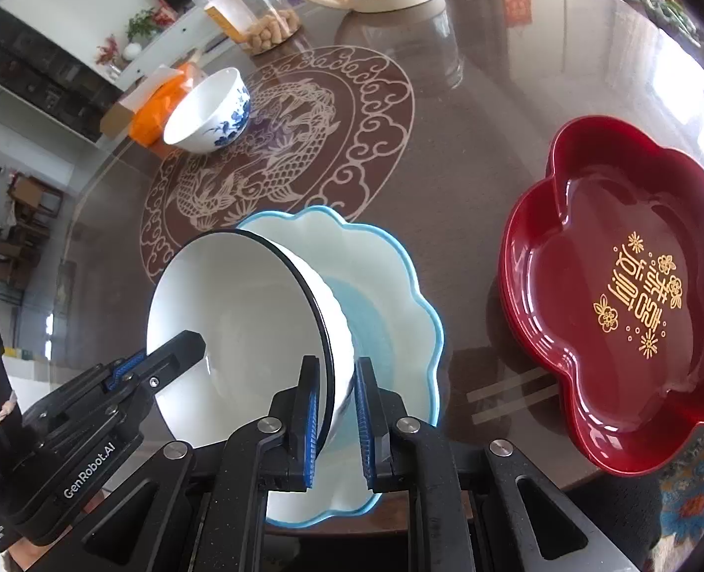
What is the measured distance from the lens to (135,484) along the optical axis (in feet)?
0.154

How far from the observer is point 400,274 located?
13.6cm

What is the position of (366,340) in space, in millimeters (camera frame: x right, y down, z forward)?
(7, 27, 147)

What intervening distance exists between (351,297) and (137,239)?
1.117 ft

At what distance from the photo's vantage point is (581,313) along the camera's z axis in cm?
12.6

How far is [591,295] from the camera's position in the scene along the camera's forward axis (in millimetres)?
125

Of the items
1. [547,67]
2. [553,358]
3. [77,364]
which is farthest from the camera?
[77,364]

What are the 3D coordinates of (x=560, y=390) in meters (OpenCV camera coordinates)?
(0.088, 0.043, 0.101)

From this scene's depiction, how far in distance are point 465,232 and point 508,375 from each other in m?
0.091

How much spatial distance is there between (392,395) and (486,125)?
20.8 cm

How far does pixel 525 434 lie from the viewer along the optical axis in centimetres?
13.8

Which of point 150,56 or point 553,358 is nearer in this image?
point 553,358

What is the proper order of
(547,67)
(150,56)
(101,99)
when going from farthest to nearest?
(101,99) → (150,56) → (547,67)

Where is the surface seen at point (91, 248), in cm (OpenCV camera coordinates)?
(-47.3, -7.1, 40.7)

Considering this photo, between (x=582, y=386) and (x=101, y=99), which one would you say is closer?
(x=582, y=386)

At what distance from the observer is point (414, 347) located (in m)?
0.130

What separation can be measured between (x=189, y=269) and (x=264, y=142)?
19.7cm

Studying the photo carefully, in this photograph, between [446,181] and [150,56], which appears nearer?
[446,181]

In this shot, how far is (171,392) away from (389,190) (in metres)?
0.191

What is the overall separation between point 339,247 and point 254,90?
0.308 metres

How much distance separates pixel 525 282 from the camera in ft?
0.434

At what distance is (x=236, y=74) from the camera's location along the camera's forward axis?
0.253m

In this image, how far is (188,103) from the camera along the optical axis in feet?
0.937
